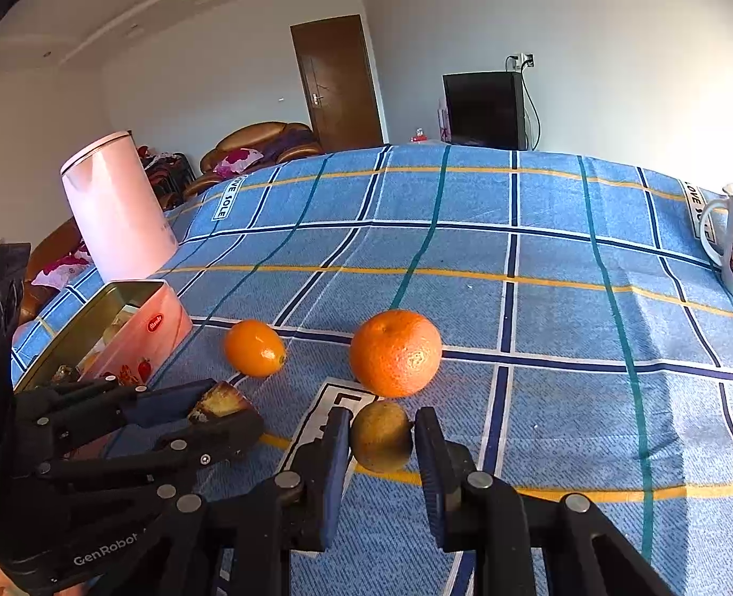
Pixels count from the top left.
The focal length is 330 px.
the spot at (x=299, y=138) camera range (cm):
325.8
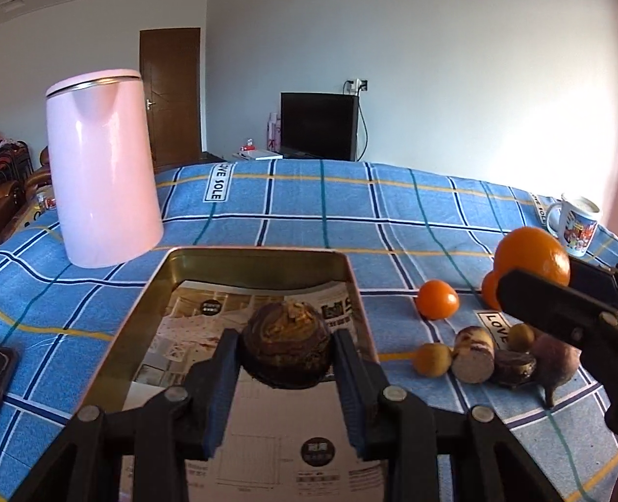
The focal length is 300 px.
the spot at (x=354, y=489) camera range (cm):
11.7
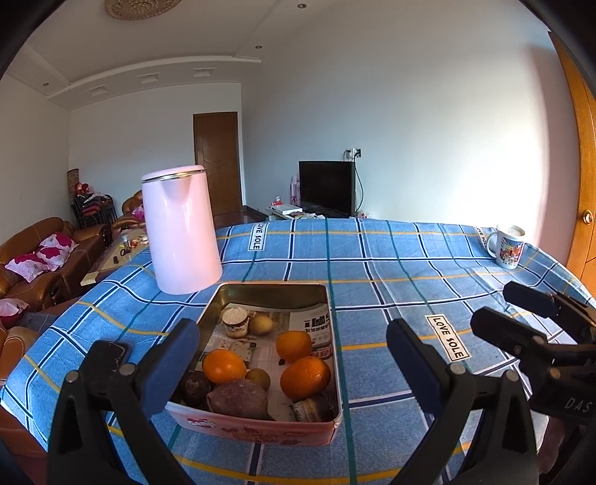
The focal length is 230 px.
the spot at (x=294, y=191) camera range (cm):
252.7
